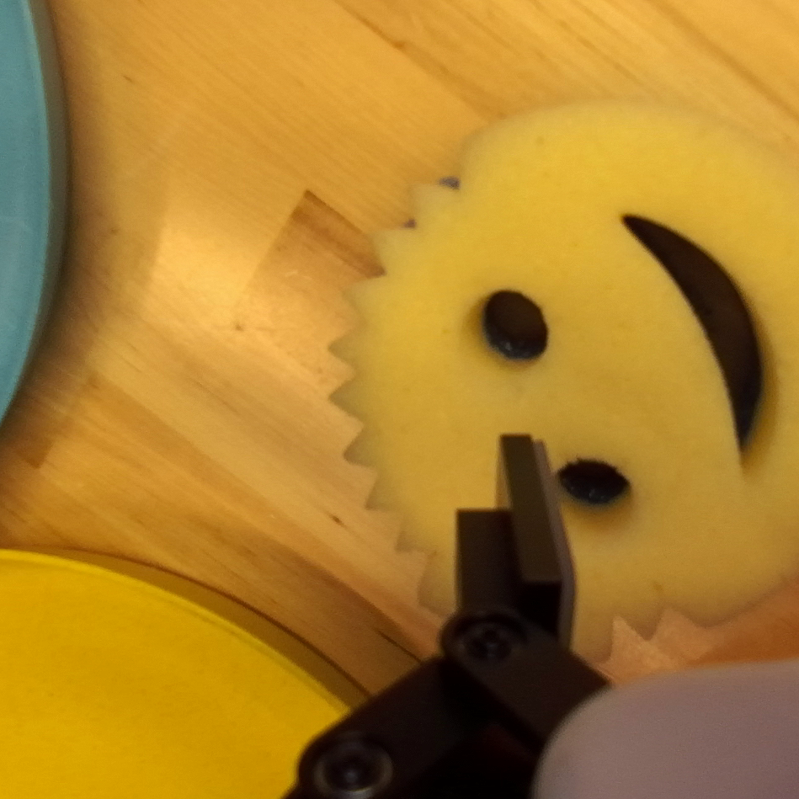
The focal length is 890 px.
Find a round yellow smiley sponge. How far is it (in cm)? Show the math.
Location: (728, 500)
Opposite edges: (491, 126), (734, 612)
Apparent size = √((734 − 491)² + (612 − 126)²) = 543 px
Real size ≈ 10.1 cm
Distance = focal length × real size / apparent size = 890 × 10.1 / 543 = 16.6 cm
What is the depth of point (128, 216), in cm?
21.1
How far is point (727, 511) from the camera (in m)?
0.17
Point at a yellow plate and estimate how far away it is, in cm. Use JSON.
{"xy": [10, 731], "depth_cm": 27.0}
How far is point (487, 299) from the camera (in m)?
0.17
